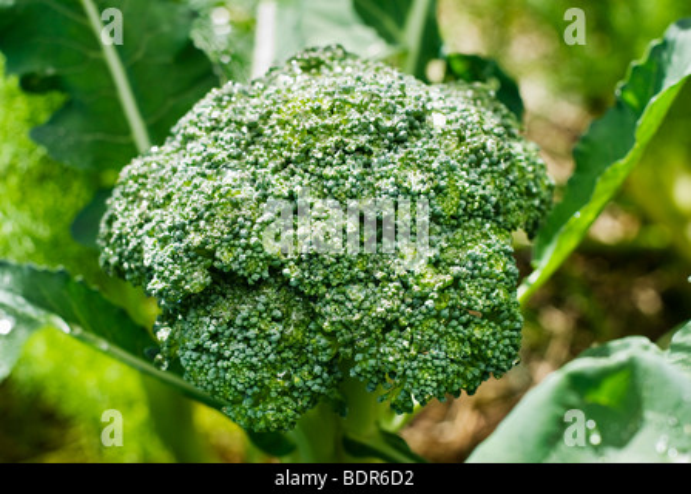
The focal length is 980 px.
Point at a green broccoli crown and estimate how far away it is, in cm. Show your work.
Location: (309, 287)
Edges: (102, 263), (543, 213)
Span in pixels = sqrt((543 - 102)^2 + (263 - 213)^2) = 444 px
Actual span: about 14.1 cm
Distance from the camera = focal length * actual span / span in pixels = 980 * 14.1 / 444 = 31.1 cm
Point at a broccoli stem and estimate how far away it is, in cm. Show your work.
Location: (349, 428)
Edges: (293, 439), (394, 422)
Span in pixels = sqrt((394 - 293)^2 + (439 - 422)^2) = 102 px
Actual span: about 3.6 cm
Distance from the camera = focal length * actual span / span in pixels = 980 * 3.6 / 102 = 34.6 cm
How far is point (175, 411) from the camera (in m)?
0.414
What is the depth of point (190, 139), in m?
0.335
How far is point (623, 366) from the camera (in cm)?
26.3
